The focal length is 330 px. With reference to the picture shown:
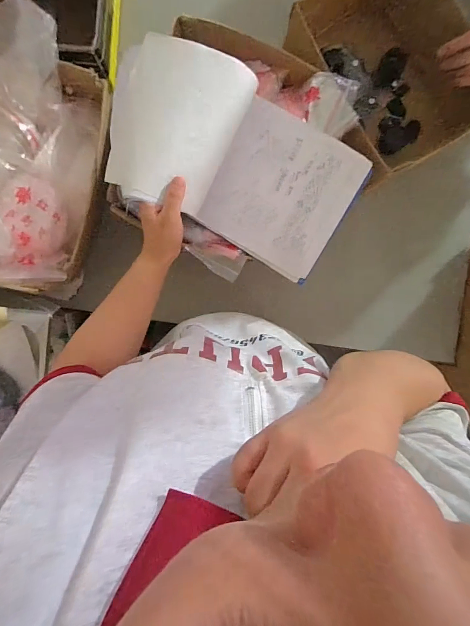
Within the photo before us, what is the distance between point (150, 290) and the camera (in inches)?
18.06

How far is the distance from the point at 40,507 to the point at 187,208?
1.260ft

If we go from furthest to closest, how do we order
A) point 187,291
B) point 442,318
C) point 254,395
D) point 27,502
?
point 442,318, point 187,291, point 254,395, point 27,502

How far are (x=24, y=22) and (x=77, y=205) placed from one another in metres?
0.245

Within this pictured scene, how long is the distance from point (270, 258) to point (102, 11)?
1.578 ft

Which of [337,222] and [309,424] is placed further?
[337,222]

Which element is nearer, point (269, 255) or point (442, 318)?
point (269, 255)

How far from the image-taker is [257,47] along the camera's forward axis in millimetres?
499

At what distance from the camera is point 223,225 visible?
50.2cm

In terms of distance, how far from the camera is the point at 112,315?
448 mm

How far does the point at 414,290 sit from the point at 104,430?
0.659 meters

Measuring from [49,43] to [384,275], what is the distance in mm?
699

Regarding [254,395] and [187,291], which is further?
[187,291]

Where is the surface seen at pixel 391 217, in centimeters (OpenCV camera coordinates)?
(32.2, -19.6, 66.7)

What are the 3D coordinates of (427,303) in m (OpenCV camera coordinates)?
(0.403, -0.021, 0.685)

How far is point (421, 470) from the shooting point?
0.921 ft

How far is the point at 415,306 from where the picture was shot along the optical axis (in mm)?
691

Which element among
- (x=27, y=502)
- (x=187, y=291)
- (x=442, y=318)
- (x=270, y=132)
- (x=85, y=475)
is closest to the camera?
(x=27, y=502)

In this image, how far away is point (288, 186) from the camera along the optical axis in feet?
1.664

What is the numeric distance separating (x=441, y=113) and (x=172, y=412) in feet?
2.269

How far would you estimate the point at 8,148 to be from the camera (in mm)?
498

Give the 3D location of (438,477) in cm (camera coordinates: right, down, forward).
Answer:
(16.7, 13.5, 27.1)

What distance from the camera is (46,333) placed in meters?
0.514
